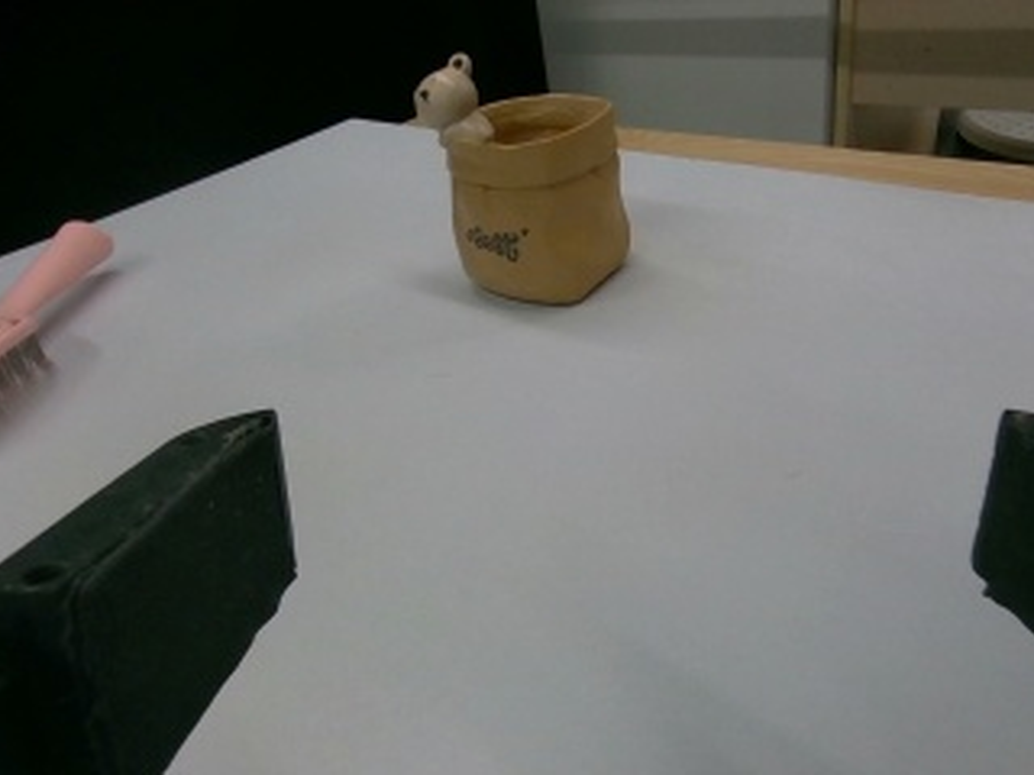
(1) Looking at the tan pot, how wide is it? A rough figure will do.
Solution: 0.07m
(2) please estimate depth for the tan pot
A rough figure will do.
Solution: 0.30m
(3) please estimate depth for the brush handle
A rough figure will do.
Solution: 0.43m
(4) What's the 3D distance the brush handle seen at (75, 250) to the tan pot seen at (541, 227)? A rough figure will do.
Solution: 0.32m
